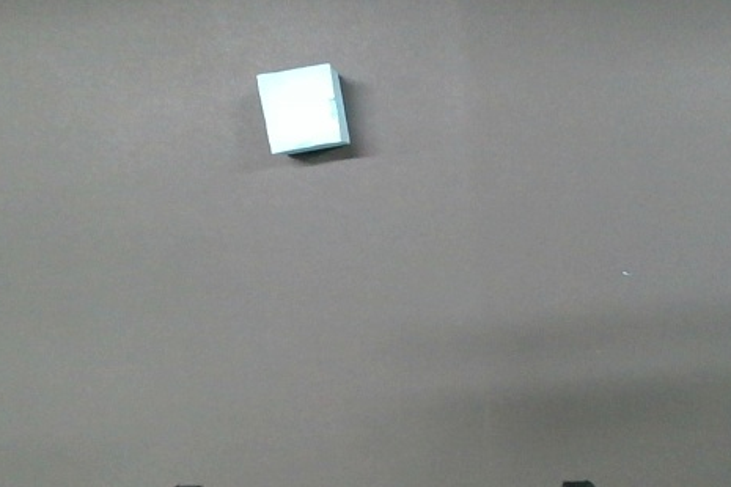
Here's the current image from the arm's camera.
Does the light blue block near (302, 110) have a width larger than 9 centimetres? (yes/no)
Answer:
no
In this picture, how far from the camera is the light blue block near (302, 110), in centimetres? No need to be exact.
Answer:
49
